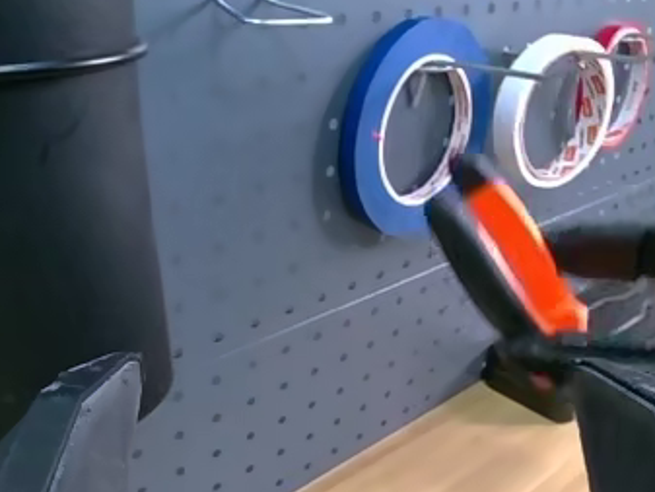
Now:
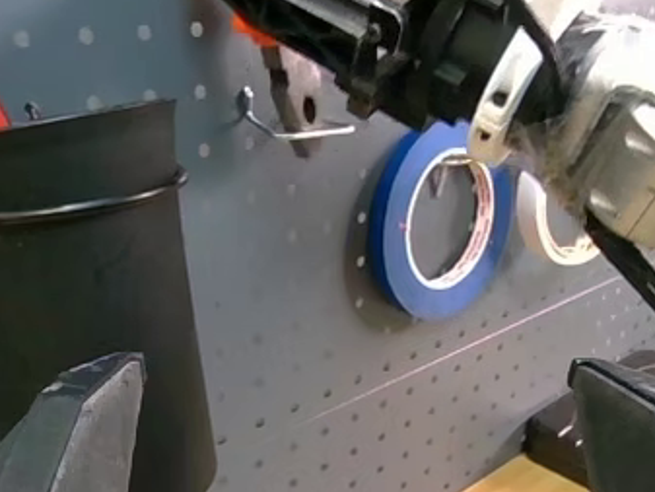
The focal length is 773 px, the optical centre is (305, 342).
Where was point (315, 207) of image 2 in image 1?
[285, 107]
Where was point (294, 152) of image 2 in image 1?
[265, 41]
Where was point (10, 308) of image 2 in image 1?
out of view
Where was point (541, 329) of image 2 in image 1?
hidden
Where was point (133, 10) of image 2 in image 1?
out of view
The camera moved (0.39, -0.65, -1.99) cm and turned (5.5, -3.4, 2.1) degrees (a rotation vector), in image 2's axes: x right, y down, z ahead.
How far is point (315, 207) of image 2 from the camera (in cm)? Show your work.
Match in image 1: (285, 107)
Lens distortion: small
With the camera's turn undone = (285, 107) rotated by (-5.5, 3.4, -2.1) degrees = (324, 186)
Disparity in y = 186 - 207 = -21 px
Pixels from centre = 186 - 342 = -156 px
Depth = (focal length × move down - pixels from centre × move ahead) / disparity = (773 × (-0.65) - (-156) × (-1.99)) / (-21) = (-502.45 - 310.44) / (-21) = -812.89 / (-21) = 38.7 cm
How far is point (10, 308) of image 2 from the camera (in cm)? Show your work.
Match in image 1: out of view, so can't triangulate
Depth ≈ 20.1 cm
